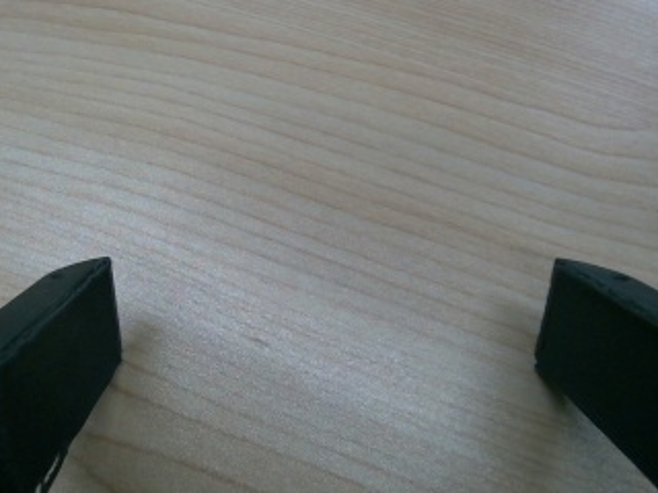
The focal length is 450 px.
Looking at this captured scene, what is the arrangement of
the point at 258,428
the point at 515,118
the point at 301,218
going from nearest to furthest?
the point at 258,428, the point at 301,218, the point at 515,118

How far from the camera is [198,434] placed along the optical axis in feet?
0.292

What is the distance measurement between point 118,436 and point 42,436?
0.102 ft

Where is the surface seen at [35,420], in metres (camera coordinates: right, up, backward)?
(-0.040, -0.024, -0.057)

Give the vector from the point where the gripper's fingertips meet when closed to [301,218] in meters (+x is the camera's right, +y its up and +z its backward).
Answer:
(-0.005, 0.013, 0.000)

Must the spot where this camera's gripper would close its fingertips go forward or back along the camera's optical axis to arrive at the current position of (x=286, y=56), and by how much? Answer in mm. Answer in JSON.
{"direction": "forward", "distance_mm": 26}

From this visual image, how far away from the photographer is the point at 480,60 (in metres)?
0.143

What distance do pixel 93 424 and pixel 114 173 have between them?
0.063m

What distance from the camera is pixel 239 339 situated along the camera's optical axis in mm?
98

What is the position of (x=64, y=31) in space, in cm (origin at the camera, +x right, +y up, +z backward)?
(-8.7, 7.1, -13.8)

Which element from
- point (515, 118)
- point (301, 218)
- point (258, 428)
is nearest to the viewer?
point (258, 428)

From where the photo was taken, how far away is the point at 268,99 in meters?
0.130

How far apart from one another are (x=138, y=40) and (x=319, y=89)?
0.203ft

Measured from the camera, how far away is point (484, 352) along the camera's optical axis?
0.102 metres

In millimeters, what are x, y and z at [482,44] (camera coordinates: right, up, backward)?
(48, 65, -147)

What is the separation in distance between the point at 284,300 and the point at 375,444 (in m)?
0.036

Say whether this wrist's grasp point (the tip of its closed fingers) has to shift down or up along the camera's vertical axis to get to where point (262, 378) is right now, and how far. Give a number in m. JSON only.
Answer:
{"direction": "down", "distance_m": 0.022}

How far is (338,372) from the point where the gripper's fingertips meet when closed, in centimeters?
2.6

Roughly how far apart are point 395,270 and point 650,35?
0.401ft

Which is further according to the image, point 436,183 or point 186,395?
point 436,183

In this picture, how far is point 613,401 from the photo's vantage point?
2.93 inches

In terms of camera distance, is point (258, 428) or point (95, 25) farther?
point (95, 25)

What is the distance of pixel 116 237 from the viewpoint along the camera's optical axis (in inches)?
4.20

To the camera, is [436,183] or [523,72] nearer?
[436,183]

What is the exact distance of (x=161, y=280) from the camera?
10.3cm

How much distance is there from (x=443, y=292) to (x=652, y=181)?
0.223 feet

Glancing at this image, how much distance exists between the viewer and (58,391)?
62 millimetres
